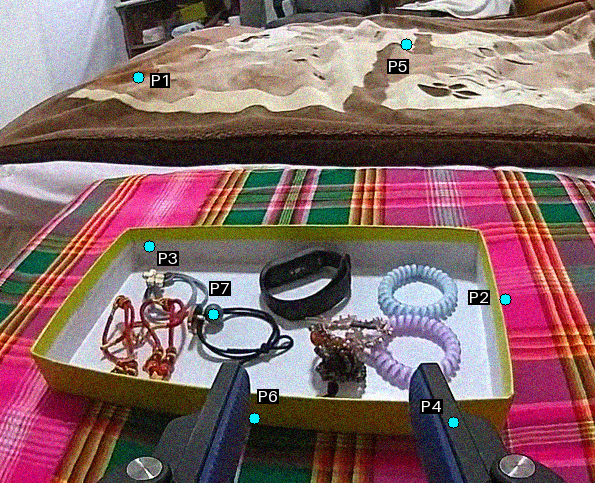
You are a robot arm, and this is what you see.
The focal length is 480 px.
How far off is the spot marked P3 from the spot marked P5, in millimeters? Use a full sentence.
The spot marked P5 and the spot marked P3 sit about 1201 millimeters from each other.
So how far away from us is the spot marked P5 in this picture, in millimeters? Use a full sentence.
The camera is separated from the spot marked P5 by 1320 millimeters.
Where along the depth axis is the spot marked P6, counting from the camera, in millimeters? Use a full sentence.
In camera coordinates, the spot marked P6 has a depth of 237 millimeters.
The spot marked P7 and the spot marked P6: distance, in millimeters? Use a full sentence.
Measured point to point, the spot marked P7 and the spot marked P6 are 88 millimeters apart.
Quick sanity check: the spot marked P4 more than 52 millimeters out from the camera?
yes
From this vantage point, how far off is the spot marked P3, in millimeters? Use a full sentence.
The picture puts the spot marked P3 at a depth of 378 millimeters.
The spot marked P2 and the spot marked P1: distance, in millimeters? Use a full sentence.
The estimated distance from the spot marked P1 to the spot marked P2 is 1022 millimeters.
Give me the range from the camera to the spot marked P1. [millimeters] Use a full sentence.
The picture puts the spot marked P1 at a depth of 1060 millimeters.
